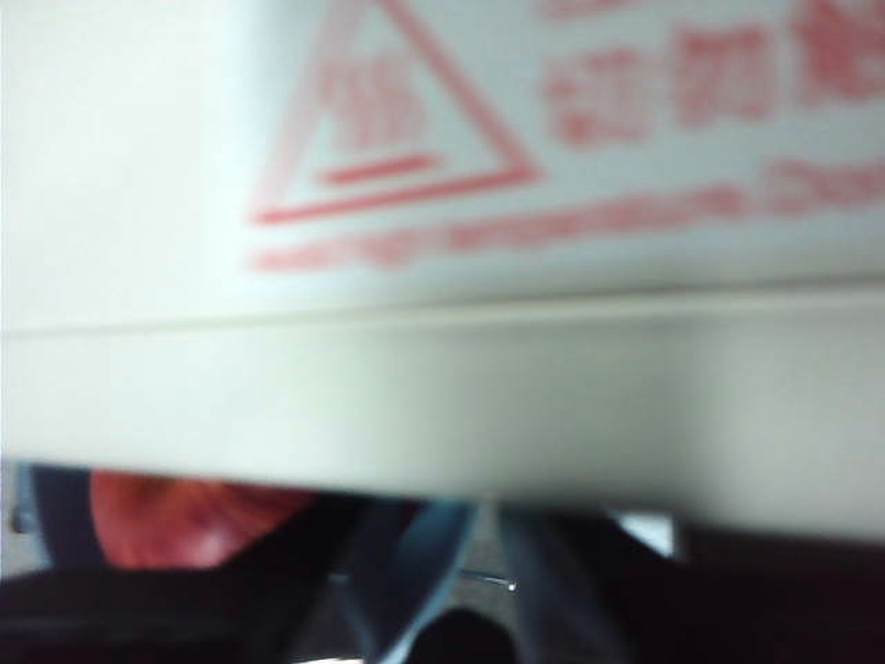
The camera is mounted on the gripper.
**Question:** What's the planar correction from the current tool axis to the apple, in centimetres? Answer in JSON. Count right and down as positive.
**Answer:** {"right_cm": -7.1, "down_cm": 2.9}

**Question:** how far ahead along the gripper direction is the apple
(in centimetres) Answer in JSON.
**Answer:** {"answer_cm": 0.9}

